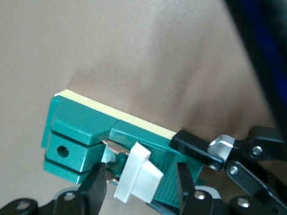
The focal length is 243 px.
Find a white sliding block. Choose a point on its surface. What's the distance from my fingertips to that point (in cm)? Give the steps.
Where the fingertips would meet: at (140, 177), depth ≈ 16.4 cm
White sliding block: at (137, 173), depth ≈ 15.3 cm
Ahead = object depth - fingertip depth = 15.3 - 16.4 = -1.1 cm
Right of the fingertips ≈ -0.1 cm
Down from the fingertips ≈ -0.7 cm
Distance = √(ahead² + right² + down²) = √((-1.1)² + (-0.1)² + (-0.7)²) = 1.3 cm
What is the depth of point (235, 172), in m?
0.14
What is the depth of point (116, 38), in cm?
18.0
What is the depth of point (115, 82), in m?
0.19
